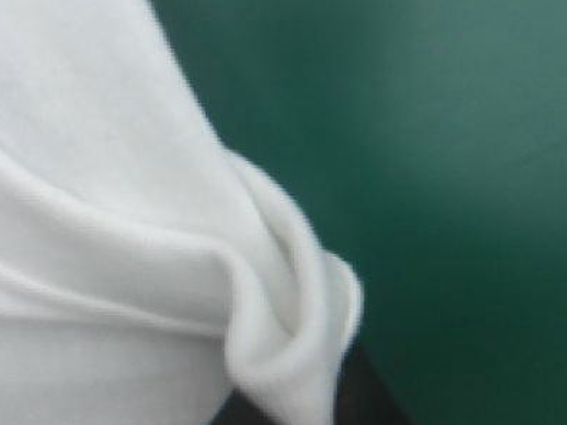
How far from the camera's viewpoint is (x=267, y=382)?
0.330ft

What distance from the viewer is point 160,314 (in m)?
0.13

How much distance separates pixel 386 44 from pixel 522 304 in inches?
2.07

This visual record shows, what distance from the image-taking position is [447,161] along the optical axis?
0.391ft

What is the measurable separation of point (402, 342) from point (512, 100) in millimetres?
47

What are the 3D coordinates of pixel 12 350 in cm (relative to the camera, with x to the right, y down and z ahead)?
(-5.0, 2.5, 13.3)

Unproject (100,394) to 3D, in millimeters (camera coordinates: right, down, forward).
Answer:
(-34, 34, 134)

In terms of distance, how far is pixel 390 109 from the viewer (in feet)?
0.38

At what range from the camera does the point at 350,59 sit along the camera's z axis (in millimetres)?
115

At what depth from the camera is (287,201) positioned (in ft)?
0.39

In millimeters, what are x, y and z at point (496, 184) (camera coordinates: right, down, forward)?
(36, -5, 120)

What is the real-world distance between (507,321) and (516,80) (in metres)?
0.04

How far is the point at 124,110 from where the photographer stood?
12.0 centimetres

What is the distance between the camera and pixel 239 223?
120 mm

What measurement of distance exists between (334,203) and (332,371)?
32 millimetres

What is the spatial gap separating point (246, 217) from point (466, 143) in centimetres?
3.9

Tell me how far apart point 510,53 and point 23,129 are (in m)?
0.08

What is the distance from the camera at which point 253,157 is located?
12.1 cm
